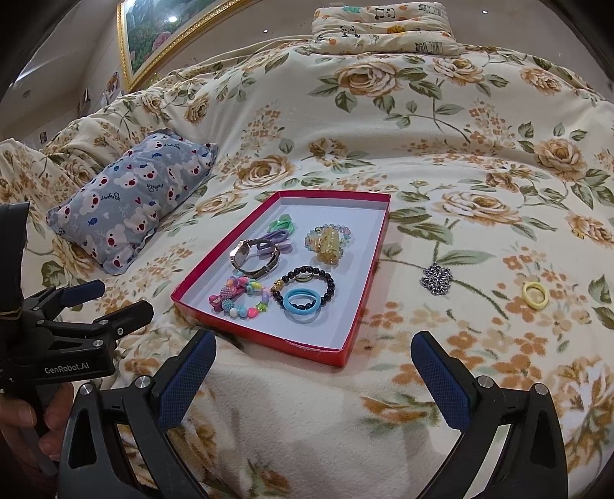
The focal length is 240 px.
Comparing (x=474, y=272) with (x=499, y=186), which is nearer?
(x=474, y=272)

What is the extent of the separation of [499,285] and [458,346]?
0.106 meters

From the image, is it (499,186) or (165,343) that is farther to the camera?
(499,186)

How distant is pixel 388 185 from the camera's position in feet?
1.473

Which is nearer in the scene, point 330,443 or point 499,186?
point 330,443

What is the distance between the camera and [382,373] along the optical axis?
0.161m

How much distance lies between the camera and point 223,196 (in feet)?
2.058

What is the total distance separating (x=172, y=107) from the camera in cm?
68.0

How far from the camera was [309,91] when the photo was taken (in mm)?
525

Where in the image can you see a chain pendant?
(435,281)

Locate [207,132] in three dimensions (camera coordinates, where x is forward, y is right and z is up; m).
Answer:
(0.706, -0.380, 0.478)

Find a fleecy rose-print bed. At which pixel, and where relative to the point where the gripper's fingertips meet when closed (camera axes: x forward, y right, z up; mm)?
[383,134], offset (387, 182, 362)

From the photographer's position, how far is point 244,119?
2.031 feet

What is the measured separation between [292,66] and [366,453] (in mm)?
783

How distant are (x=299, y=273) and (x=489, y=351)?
222mm

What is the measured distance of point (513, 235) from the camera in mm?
246

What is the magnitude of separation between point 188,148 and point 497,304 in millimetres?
891

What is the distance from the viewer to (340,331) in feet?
0.695

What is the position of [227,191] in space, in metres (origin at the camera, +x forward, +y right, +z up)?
(0.642, -0.248, 0.212)
